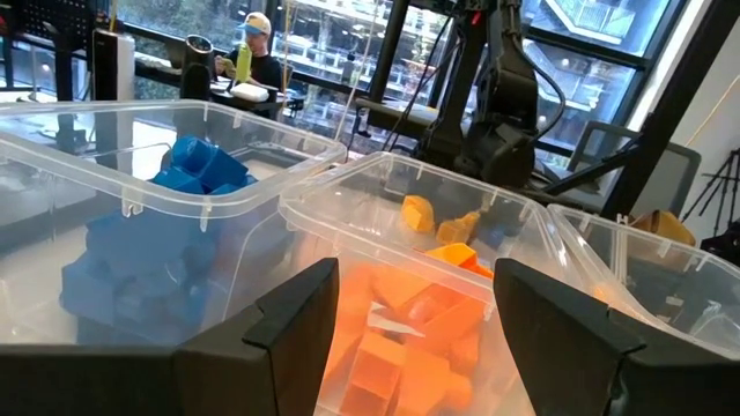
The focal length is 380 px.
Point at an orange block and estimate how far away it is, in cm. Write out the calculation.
Position in the image: (382, 353)
Edge pixels: (352, 372), (396, 385)
Size in pixels = sqrt((396 - 352)^2 + (385 - 372)^2) = 46 px
Real size ≈ 3.2 cm
Depth = focal length * real size / size in pixels = 380 * 3.2 / 46 = 26.4 cm
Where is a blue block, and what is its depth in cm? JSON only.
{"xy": [201, 160], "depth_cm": 31.4}
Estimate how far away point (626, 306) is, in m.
0.198
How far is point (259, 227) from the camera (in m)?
0.274
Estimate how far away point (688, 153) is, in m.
1.555
